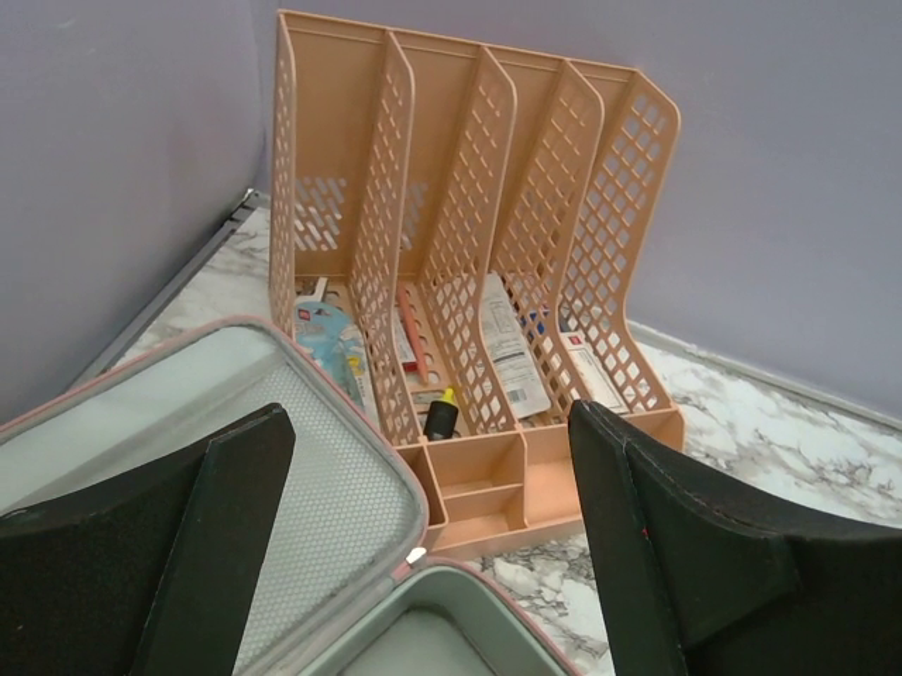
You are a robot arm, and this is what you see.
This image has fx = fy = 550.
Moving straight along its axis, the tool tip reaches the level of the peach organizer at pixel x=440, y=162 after 15 in.
